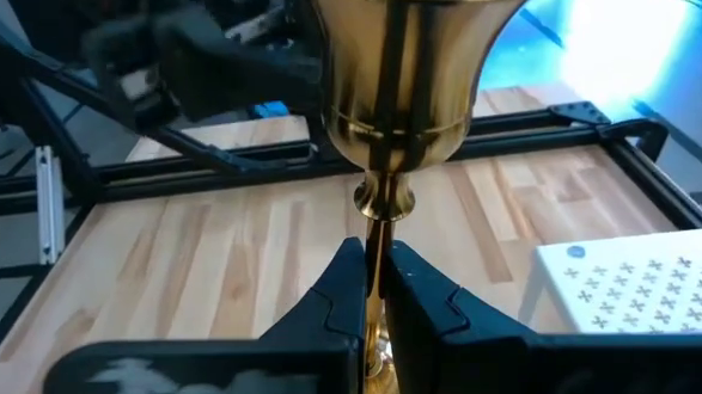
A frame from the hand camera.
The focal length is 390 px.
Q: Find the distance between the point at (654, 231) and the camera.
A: 0.414 m
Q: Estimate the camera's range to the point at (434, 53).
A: 0.067 m
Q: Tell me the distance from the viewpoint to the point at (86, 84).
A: 0.459 m
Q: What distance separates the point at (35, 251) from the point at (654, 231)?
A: 0.755 m
